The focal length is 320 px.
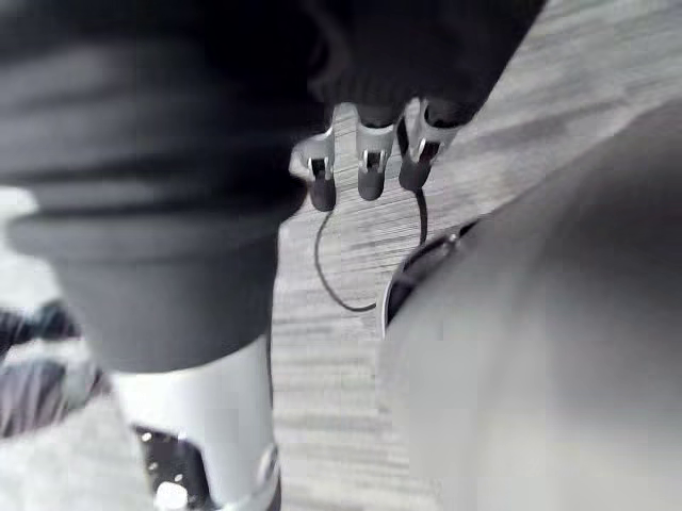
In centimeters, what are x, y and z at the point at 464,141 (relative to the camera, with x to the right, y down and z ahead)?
(22.8, -21.7, 55.2)

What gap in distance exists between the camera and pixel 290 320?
0.739 meters

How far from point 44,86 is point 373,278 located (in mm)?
613

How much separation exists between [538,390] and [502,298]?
2.6cm

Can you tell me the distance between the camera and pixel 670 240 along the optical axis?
0.129ft

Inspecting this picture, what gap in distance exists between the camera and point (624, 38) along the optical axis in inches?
17.82

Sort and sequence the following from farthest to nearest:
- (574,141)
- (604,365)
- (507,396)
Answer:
(574,141) > (507,396) > (604,365)

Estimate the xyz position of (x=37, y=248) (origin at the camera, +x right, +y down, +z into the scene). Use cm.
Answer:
(-4.6, -0.3, 5.1)

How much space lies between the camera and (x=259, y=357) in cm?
7.0

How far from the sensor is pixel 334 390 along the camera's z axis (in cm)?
70.3

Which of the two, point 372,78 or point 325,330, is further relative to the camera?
point 325,330

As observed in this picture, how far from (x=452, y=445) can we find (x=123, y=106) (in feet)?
0.374

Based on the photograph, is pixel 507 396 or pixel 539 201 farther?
pixel 539 201

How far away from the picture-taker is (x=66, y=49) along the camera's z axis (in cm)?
3.8

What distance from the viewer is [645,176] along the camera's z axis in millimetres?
49

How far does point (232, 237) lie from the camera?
0.136 ft

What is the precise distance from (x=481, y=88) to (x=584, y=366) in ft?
0.218

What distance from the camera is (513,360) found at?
7.7 centimetres

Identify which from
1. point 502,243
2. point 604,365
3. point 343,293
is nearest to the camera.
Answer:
point 604,365

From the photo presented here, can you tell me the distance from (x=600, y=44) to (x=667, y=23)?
3.37 inches

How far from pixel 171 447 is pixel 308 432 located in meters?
0.746

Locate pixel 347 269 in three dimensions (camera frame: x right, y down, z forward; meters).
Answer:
(0.036, 0.004, 0.663)

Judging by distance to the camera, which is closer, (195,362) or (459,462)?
(195,362)
